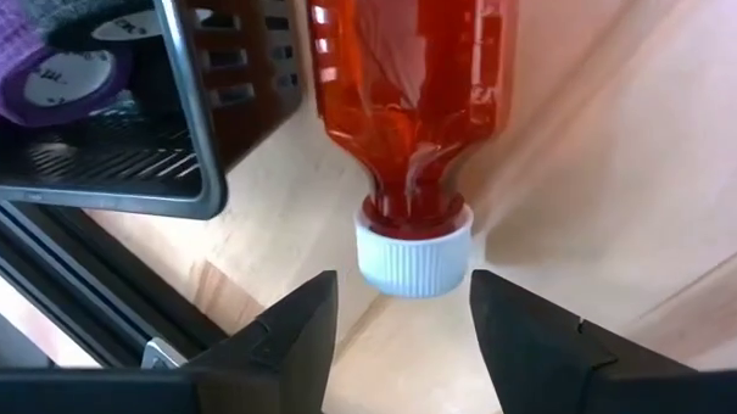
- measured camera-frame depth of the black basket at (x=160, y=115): 145 mm
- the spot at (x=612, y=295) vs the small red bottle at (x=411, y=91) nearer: the small red bottle at (x=411, y=91)
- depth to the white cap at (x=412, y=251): 93 mm
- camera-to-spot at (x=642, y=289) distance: 104 mm
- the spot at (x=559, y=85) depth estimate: 93 mm
